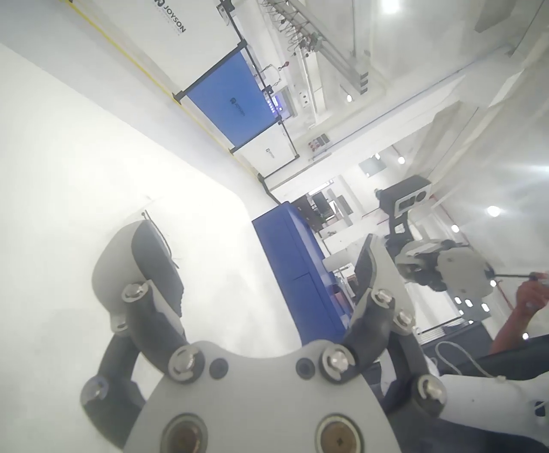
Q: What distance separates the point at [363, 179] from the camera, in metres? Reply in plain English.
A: Maybe 6.76 m.
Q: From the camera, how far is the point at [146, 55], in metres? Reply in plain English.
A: Estimated at 2.34 m.
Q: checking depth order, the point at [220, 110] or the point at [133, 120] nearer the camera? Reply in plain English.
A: The point at [133, 120].
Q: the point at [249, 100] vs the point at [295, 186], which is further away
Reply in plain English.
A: The point at [295, 186], I'd say.
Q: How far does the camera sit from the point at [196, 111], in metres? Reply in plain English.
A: The depth is 3.14 m.
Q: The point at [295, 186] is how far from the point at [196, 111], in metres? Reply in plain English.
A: Close to 2.75 m.
